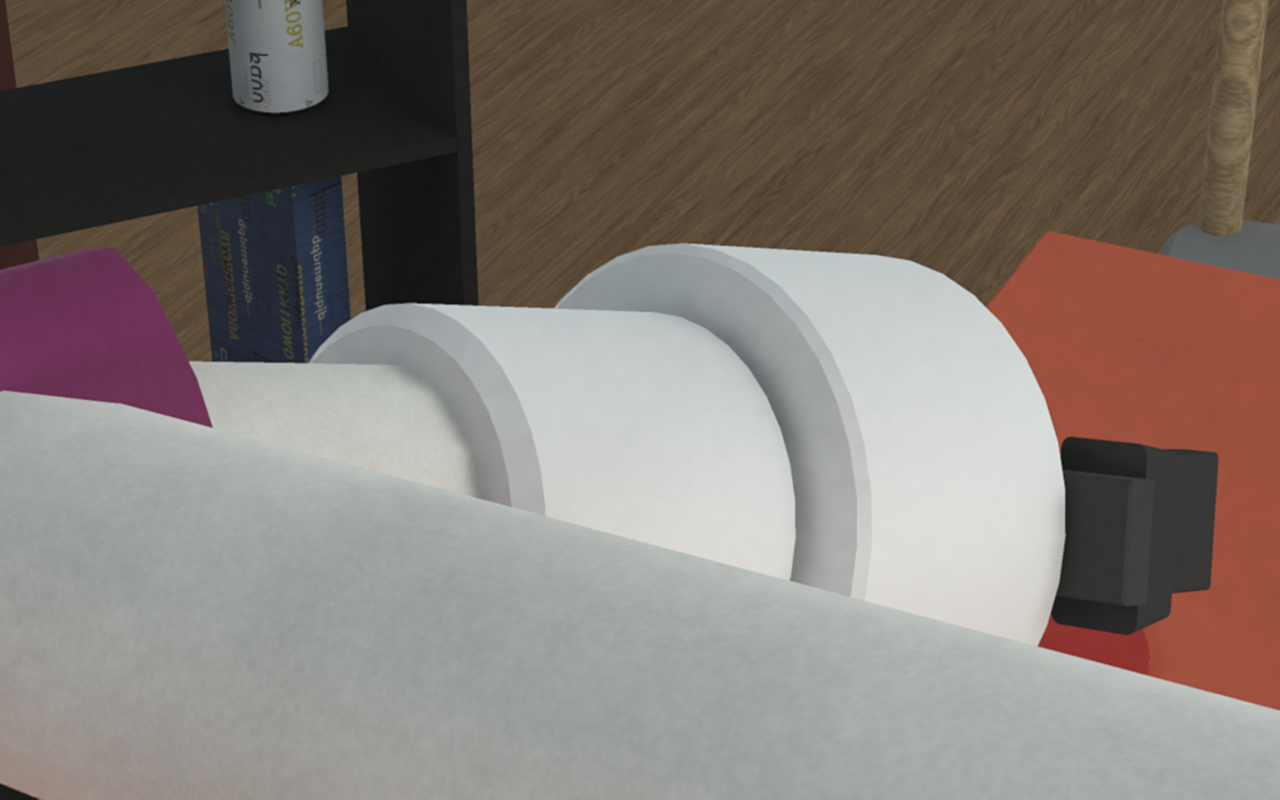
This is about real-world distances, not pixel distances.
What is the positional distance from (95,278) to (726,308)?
0.109 meters

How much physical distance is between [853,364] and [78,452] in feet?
0.438

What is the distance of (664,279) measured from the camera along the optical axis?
1.339 ft

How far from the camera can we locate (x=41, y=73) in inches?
123.00

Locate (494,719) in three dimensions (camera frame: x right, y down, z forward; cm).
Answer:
(-1.3, 2.8, 24.1)

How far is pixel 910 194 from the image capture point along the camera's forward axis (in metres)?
2.855

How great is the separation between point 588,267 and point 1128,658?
2.018 m

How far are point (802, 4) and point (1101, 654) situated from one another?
8.588 ft

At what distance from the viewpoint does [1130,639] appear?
0.728m

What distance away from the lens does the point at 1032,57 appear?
3149mm

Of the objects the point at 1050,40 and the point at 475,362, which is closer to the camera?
the point at 475,362

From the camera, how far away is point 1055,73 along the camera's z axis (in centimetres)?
311.2

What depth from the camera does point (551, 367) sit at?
36.5 cm

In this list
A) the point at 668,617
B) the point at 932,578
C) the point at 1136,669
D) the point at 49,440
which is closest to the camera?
the point at 668,617

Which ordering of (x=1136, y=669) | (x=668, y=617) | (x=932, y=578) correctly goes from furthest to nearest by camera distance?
1. (x=1136, y=669)
2. (x=932, y=578)
3. (x=668, y=617)

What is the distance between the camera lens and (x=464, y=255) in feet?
5.083

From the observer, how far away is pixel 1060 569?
1.348ft

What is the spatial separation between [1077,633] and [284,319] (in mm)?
943

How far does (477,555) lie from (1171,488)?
18.8cm

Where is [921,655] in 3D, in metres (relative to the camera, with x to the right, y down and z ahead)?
(0.023, 0.021, 0.229)

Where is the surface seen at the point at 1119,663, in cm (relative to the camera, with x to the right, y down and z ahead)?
(12.4, 6.8, 71.9)

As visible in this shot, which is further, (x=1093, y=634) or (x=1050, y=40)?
(x=1050, y=40)

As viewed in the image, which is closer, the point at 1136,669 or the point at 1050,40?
the point at 1136,669
